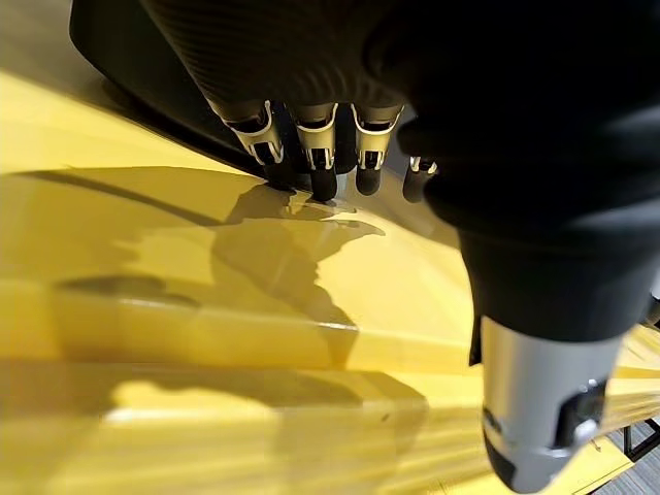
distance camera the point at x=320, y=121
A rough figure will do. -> about 6 inches
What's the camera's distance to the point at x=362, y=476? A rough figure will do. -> about 4 inches
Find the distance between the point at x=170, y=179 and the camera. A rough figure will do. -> about 5 inches
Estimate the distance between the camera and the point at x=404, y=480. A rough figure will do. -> about 5 inches
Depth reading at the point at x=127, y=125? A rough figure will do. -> about 6 inches
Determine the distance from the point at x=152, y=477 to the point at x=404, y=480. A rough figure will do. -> about 4 inches
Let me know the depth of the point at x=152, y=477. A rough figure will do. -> about 3 inches
